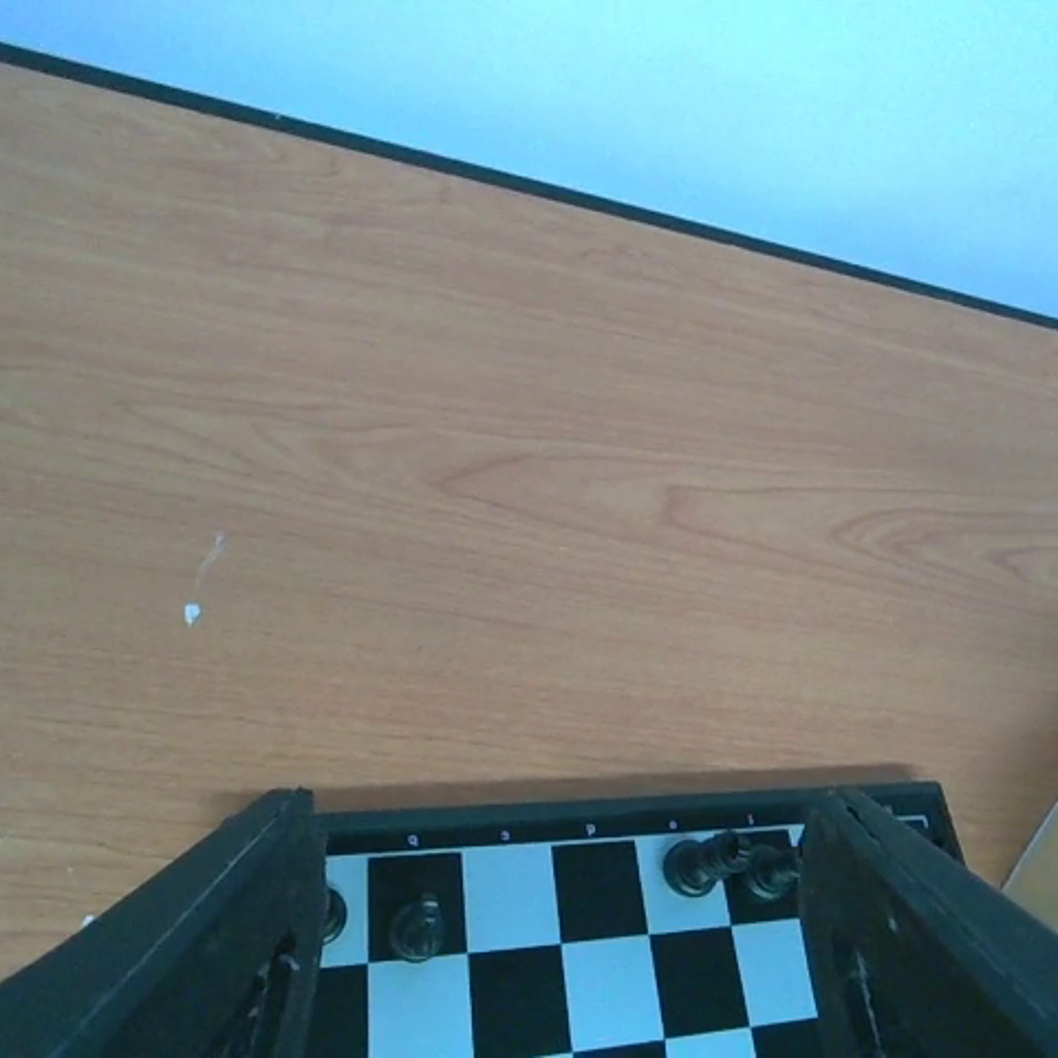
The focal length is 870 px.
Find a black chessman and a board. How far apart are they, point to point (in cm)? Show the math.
Black chessman: pixel (695, 865), depth ≈ 30.1 cm
Board: pixel (571, 953), depth ≈ 28.5 cm
Difference across the image ≈ 4.9 cm
Depth difference = 30.1 - 28.5 = 1.6 cm
Total distance = √(difference across the image² + depth difference²) = √(4.9² + 1.6²) = 5.2 cm
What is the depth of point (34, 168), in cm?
41.0
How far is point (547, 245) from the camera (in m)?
0.48
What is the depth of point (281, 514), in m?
0.35
